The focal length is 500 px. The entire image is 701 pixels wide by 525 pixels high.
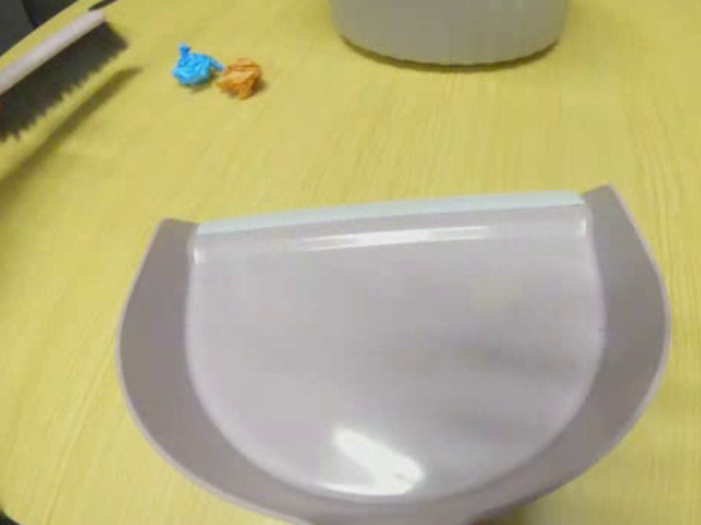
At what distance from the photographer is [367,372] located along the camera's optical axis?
6.00 inches

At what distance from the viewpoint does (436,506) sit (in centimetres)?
12.1

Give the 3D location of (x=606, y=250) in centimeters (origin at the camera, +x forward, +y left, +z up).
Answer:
(15.6, -8.7, 0.7)

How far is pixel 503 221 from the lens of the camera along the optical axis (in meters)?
0.17

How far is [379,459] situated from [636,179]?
17.8 cm

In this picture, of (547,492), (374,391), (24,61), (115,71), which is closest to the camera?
(547,492)

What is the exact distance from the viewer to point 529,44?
0.819 ft

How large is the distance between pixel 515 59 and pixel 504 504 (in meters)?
0.27

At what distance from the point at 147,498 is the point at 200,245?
0.11 meters

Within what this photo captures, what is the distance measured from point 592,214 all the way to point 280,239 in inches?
4.50

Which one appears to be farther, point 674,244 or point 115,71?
point 115,71

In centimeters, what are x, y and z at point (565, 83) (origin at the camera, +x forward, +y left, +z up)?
(24.6, -11.6, 11.8)

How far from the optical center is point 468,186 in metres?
0.21

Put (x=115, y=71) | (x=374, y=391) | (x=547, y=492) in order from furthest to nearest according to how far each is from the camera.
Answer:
(x=115, y=71), (x=374, y=391), (x=547, y=492)

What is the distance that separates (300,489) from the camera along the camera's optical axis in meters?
0.13

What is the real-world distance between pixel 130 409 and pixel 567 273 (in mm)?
147

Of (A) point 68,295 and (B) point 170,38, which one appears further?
(B) point 170,38

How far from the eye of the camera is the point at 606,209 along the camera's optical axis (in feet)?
0.52

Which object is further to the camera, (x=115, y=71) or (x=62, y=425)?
(x=115, y=71)

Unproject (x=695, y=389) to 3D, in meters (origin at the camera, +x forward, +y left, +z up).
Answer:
(0.141, -0.122, -0.046)

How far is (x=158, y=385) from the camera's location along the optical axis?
5.70 inches

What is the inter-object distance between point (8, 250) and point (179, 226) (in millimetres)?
127

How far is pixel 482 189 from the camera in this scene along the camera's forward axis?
20.5 centimetres
